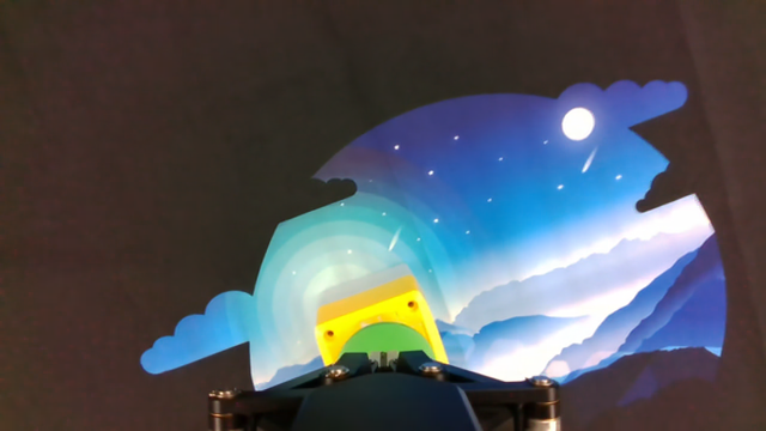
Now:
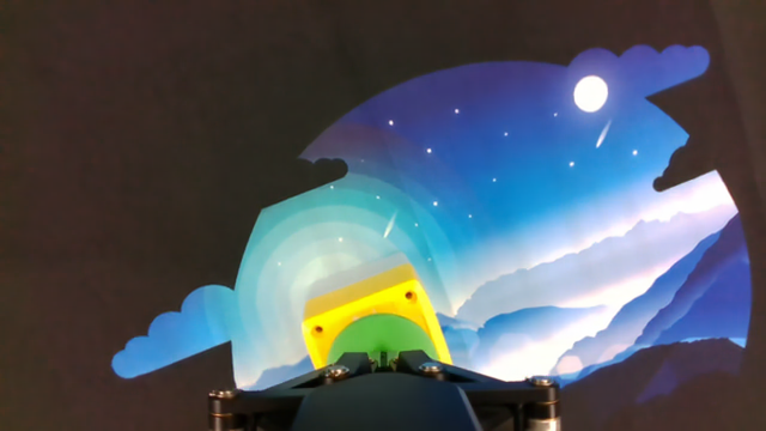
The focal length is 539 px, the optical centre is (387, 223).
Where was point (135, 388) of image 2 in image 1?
[162, 383]
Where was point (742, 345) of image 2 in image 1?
[718, 354]
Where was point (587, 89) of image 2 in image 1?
[574, 119]
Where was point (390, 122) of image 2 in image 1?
[396, 147]
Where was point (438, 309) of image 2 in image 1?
[437, 316]
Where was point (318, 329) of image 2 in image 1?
[330, 333]
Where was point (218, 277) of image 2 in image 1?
[239, 283]
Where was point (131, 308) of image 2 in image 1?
[160, 310]
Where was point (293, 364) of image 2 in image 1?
[305, 364]
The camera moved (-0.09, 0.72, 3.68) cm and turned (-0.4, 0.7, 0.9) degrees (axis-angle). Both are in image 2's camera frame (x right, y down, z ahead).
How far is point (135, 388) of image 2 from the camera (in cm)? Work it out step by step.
In image 1: (162, 383)
Lens distortion: small
With the camera's turn undone = (162, 383) rotated by (0.4, -0.7, -0.9) degrees = (157, 383)
Shift in x = 157 - 135 = 22 px
Pixels from centre = 157 - 387 = -230 px
Depth = (focal length * move right - pixels from centre * move ahead) / shift = (539 * (-0.09) - (-230) * 3.68) / 22 = (-48.51 - (-846.4)) / 22 = 797.89 / 22 = 36.3 cm
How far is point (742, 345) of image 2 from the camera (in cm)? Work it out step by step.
In image 1: (718, 354)
Lens distortion: small
With the camera's turn undone = (718, 354) rotated by (0.4, -0.7, -0.9) degrees = (710, 344)
Shift in x = 710 - 742 = -32 px
Pixels from centre = 710 - 387 = 323 px
Depth = (focal length * move right - pixels from centre * move ahead) / shift = (539 * (-0.09) - 323 * 3.68) / (-32) = (-48.51 - 1188.64) / (-32) = -1237.15 / (-32) = 38.7 cm
